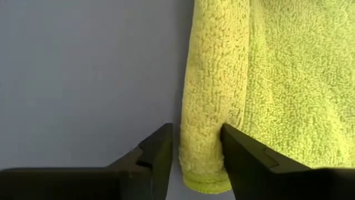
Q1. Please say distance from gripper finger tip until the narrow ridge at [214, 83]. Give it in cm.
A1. ~3.1 centimeters

